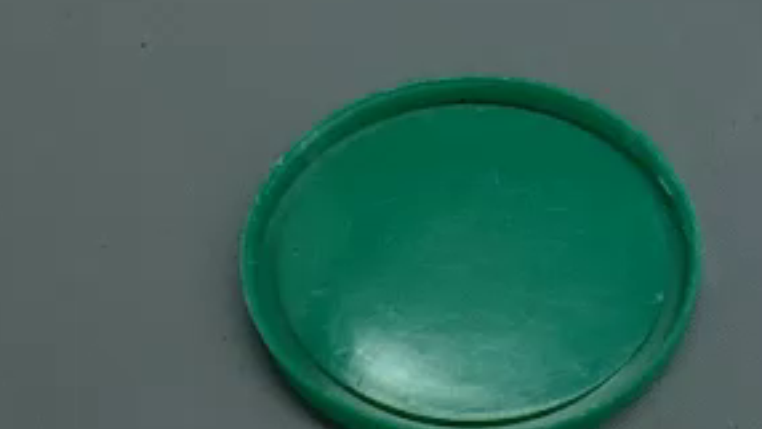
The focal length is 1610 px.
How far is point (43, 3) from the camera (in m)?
0.365
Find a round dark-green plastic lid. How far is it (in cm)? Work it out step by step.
Position in the image: (467, 257)
Edge pixels: (241, 267), (696, 267)
Apparent size = 696 - 241 = 455 px
Real size ≈ 8.6 cm
Depth = focal length · real size / apparent size = 1610 · 8.6 / 455 = 30.4 cm
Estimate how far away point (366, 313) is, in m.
0.303
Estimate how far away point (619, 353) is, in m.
0.295
